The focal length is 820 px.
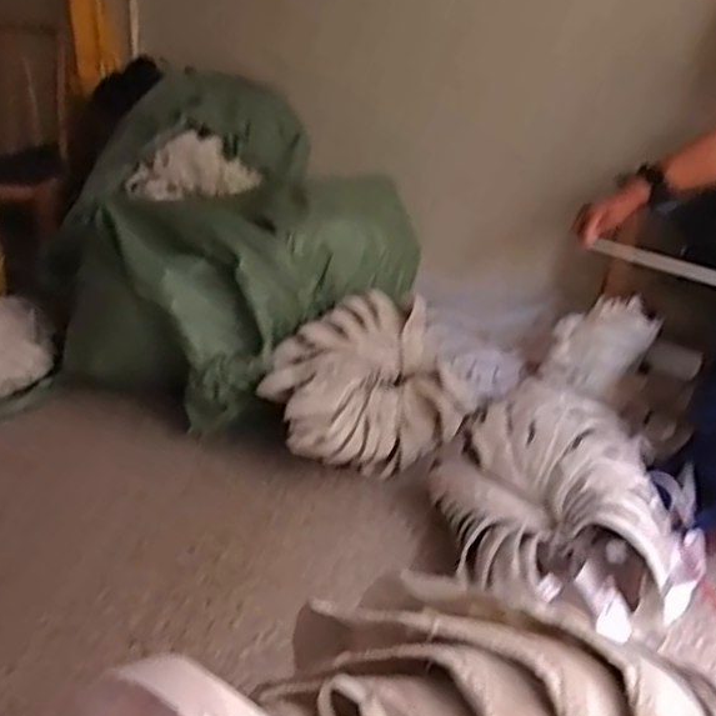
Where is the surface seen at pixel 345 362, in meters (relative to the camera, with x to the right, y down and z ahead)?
(-0.022, 0.009, 1.461)

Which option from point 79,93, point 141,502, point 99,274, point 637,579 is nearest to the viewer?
point 637,579

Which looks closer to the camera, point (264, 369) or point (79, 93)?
point (264, 369)

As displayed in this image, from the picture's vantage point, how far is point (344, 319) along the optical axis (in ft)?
4.965

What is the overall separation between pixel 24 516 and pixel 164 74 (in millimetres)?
1132

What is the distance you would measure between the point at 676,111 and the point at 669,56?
148 millimetres

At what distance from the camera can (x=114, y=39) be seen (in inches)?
86.98

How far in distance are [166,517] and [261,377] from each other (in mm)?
306

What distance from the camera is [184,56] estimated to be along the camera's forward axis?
2.230m

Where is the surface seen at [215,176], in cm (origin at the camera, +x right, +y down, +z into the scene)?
(-31.8, -40.3, 184.2)

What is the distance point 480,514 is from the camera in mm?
1261

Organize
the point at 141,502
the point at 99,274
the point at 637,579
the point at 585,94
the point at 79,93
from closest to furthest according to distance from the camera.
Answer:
the point at 637,579
the point at 141,502
the point at 99,274
the point at 79,93
the point at 585,94

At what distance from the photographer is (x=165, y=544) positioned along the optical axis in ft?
4.240

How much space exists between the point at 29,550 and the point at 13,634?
0.561 feet

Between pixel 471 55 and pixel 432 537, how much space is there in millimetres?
1502

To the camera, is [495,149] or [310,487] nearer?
[310,487]

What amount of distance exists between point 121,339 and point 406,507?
0.630 m

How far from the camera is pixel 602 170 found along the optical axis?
2.442m

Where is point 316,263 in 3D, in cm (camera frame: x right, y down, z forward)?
(-7.5, -17.2, 149.5)

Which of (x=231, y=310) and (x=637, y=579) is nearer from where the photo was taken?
(x=637, y=579)

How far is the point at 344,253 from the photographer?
5.184 ft

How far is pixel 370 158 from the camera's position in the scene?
2.412 metres

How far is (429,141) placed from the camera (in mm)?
2403
